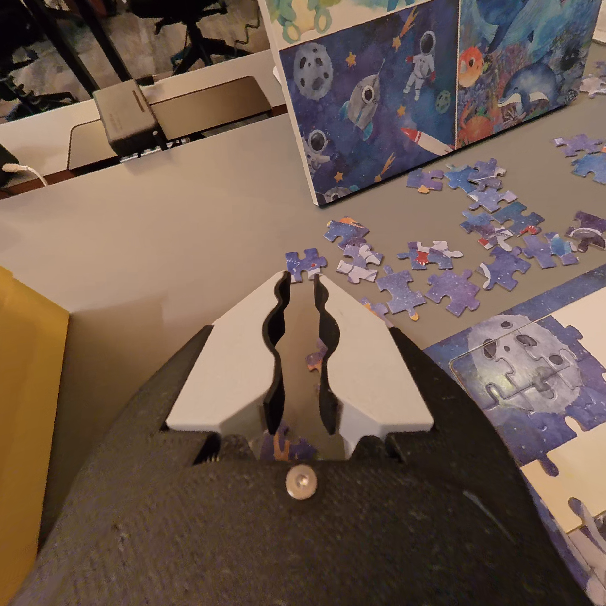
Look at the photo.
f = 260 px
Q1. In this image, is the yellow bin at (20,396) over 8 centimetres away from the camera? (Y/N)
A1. Y

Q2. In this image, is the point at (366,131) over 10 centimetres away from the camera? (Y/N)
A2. Y

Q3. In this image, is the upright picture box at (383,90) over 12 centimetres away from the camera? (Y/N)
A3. Y

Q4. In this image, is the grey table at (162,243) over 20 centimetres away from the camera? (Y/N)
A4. Y

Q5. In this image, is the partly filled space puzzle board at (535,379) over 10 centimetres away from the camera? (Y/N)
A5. Y

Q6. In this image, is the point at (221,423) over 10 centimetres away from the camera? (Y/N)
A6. N

